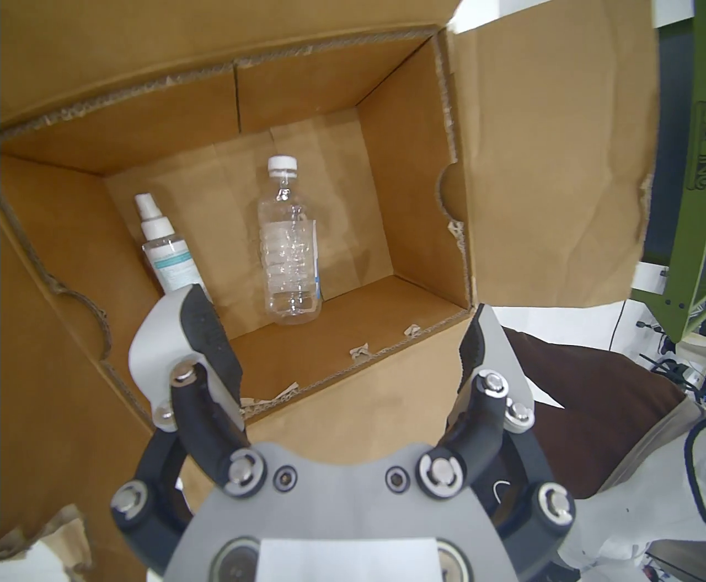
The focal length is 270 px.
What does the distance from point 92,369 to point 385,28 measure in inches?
11.28

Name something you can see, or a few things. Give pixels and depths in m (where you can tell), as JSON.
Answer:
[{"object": "white spray bottle", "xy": [166, 254], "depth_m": 0.257}, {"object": "clear plastic bottle", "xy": [288, 259]}]

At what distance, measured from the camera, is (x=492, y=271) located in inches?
9.46

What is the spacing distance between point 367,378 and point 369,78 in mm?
269

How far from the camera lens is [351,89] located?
0.245m

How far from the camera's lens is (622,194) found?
169 mm

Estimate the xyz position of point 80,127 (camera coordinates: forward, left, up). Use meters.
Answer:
(0.141, 0.157, 0.099)

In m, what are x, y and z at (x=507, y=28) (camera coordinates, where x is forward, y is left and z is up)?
(0.159, -0.110, 0.178)

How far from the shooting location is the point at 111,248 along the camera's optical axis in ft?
0.731

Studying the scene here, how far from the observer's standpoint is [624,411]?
53.4 cm

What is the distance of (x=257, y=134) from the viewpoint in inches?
11.25

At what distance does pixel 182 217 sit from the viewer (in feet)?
0.929

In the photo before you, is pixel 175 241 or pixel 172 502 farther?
pixel 175 241

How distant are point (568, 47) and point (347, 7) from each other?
14.2 centimetres

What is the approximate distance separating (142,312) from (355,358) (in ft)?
0.655

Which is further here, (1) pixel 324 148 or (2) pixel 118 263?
(1) pixel 324 148

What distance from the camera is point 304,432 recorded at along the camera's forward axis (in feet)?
0.700

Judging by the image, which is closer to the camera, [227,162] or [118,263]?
[118,263]
